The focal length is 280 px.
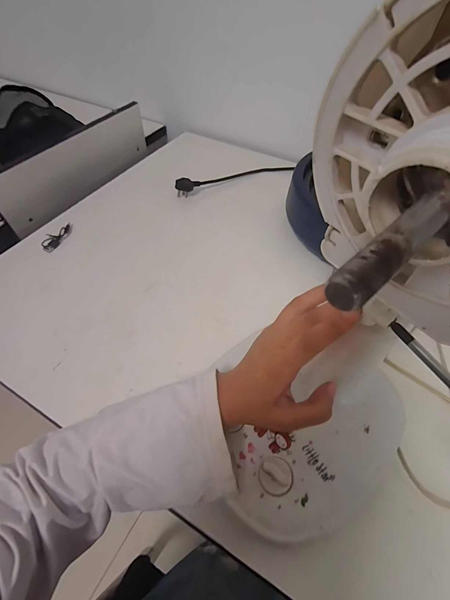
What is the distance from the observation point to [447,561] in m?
0.26

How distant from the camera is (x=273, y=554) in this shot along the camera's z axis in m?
0.26

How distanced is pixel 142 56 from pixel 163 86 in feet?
0.33

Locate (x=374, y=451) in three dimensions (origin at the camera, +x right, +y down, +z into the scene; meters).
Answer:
(0.145, 0.146, 0.276)

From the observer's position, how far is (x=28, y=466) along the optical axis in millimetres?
247

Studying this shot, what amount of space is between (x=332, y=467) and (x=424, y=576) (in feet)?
0.41

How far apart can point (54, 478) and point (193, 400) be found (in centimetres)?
13.8

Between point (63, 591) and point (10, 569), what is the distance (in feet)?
2.62

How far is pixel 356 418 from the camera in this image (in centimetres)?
29.0

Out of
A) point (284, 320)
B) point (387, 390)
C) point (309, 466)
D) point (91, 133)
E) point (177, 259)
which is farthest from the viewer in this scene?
point (91, 133)

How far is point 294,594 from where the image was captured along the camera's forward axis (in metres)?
0.25

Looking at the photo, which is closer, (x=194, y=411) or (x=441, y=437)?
(x=194, y=411)

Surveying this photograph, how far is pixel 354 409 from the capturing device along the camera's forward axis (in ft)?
0.97

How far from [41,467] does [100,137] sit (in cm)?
63.2

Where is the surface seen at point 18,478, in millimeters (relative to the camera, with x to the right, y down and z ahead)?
(-174, 150, 240)

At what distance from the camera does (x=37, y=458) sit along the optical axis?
257 mm

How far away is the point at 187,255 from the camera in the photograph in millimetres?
488

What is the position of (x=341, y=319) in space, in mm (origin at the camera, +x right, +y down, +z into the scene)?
(70, 12, 172)

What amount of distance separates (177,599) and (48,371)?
33.0 cm

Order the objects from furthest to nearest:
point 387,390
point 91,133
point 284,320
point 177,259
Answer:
point 91,133 > point 177,259 > point 387,390 > point 284,320

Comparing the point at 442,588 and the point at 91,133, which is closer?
the point at 442,588

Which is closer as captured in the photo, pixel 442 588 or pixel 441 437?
pixel 442 588

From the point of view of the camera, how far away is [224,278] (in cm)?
45.4
